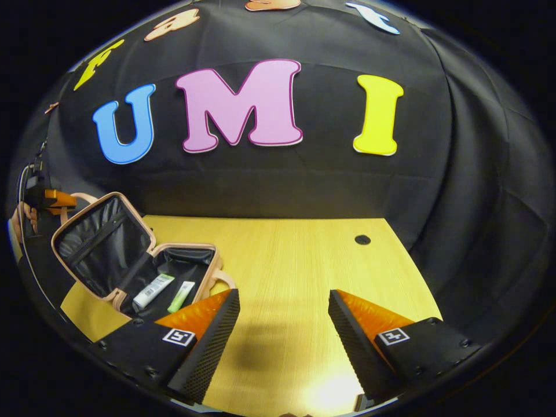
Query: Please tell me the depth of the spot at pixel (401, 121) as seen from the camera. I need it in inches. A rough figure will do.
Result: 17 in
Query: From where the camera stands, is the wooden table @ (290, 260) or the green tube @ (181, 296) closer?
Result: the green tube
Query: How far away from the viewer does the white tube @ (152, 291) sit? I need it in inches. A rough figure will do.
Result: 14 in
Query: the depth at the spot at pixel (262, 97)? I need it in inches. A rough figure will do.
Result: 17 in
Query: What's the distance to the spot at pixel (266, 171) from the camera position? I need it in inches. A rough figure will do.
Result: 23 in
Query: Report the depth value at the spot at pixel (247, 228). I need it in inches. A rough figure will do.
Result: 27 in
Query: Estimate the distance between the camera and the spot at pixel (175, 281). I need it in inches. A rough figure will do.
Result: 17 in
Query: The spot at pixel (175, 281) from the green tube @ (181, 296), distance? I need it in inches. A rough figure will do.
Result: 3 in
